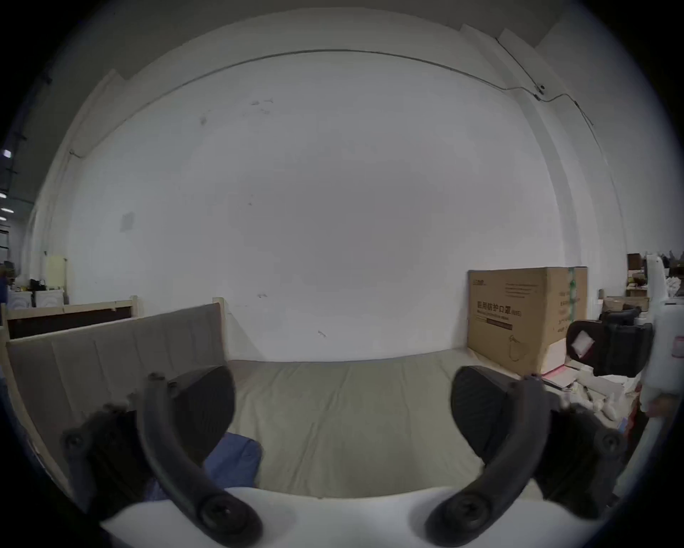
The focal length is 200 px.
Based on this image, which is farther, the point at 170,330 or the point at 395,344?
the point at 395,344

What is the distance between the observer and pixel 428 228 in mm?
1129

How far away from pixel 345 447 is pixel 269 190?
126.8 centimetres

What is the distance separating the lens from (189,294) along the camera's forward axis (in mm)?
1064

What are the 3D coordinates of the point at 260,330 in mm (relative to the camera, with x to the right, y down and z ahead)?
(-472, 323, 1083)

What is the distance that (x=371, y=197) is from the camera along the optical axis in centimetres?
111.8

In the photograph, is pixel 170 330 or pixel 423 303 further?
pixel 423 303

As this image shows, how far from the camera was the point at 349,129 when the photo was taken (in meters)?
1.12

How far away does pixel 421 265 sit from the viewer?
44.42 inches

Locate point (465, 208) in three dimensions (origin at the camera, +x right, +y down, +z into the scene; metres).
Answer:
(0.813, -0.439, 1.136)

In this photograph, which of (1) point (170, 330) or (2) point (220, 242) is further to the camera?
(2) point (220, 242)

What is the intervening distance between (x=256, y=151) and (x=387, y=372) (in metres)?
1.52

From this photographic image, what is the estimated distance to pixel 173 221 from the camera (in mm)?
1067

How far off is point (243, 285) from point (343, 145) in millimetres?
1058

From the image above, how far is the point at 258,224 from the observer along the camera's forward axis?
1.09 metres

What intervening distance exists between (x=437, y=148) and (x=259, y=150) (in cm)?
120.2

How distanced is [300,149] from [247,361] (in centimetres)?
134.1

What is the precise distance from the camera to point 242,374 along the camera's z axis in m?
0.88

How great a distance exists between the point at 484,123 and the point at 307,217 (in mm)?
1734

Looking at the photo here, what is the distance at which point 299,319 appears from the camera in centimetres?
109.5

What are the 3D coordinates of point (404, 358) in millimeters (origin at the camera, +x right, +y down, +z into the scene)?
(353, 479, 1063)
